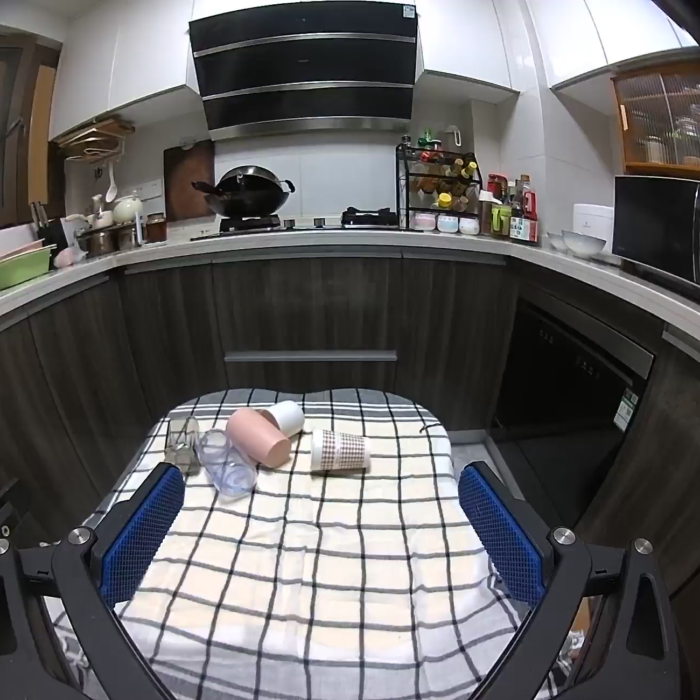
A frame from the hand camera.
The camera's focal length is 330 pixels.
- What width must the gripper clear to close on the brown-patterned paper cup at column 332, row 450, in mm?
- 60 mm.
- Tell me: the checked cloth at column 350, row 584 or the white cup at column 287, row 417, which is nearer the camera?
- The checked cloth.
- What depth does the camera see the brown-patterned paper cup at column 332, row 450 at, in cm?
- 50.5 cm.
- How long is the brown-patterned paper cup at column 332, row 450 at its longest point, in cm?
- 9.3 cm.
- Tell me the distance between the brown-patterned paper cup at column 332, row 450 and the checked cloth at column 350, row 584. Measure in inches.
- 8.4 in.
